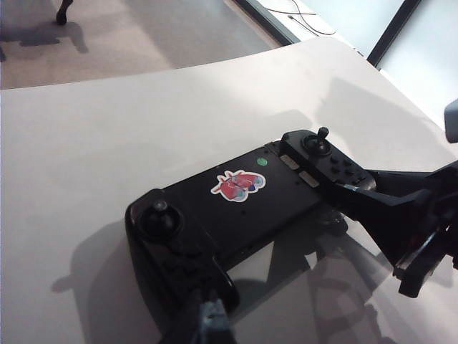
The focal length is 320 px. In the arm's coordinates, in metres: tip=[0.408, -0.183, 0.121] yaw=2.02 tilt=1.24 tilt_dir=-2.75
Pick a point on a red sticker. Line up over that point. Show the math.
Red sticker: at (237, 185)
Where the gripper would land: below the picture
Error right in the picture ≈ 0.032 m
Error up in the picture ≈ 0.144 m
Picture right, in the arm's axes = (cos(yaw), sin(yaw)) = (cos(2.02), sin(2.02)) = (-0.434, 0.901)
Picture up, in the arm's axes = (-sin(yaw), cos(yaw)) = (-0.901, -0.434)
Move = error right · picture right + error up · picture up = 0.032 · (-0.434, 0.901) + 0.144 · (-0.901, -0.434) = (-0.144, -0.034) m
Goal = tip + move = (0.408, -0.183) + (-0.144, -0.034) = (0.264, -0.217) m
Length of the move = √((-0.144)² + (-0.034)²) = 0.148 m
Lined up already (within 0.02 m)? 0.148 ≥ 0.02, so no
